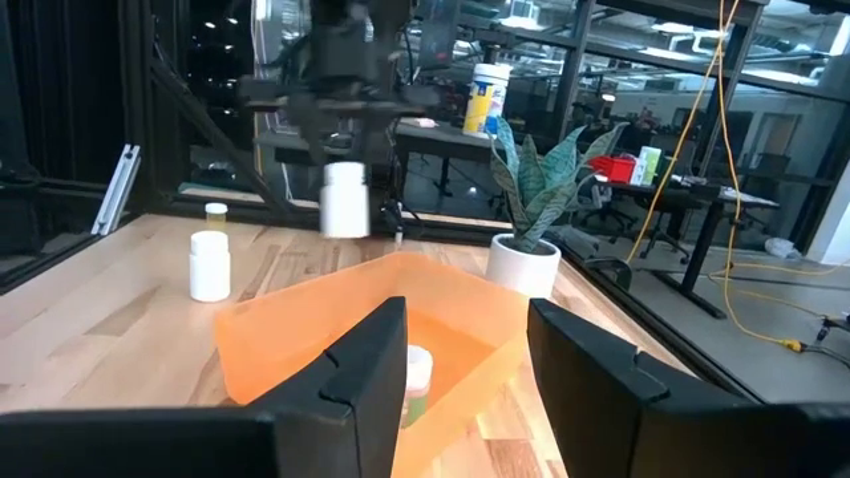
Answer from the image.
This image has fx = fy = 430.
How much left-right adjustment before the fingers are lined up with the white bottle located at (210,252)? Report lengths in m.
left 0.242 meters
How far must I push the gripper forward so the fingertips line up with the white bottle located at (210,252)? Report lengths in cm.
31.8 centimeters
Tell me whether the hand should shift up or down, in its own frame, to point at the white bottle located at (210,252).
down
